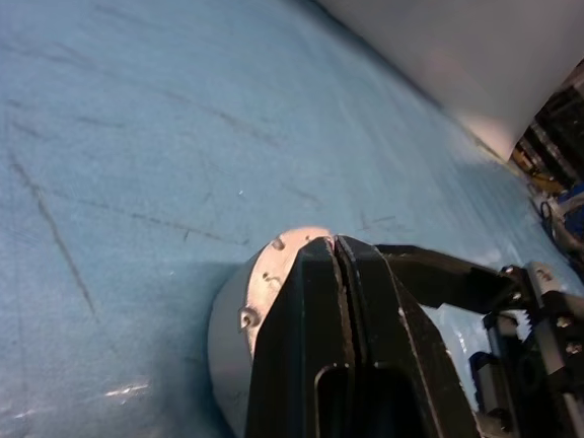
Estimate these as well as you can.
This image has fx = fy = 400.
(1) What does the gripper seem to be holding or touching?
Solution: Possibly the pale round object behind its fingers
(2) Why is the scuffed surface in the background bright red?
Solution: It isn't red; the scuffed surface is blue.
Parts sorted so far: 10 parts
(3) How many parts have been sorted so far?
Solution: 10 parts
(4) Please tell me the depth of the spot at x=238, y=319 as seen from the camera. In m, please. No need to be exact. Answer in a sentence.
Solution: That's 0.13m.
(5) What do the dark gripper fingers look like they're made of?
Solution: Black plastic or metal
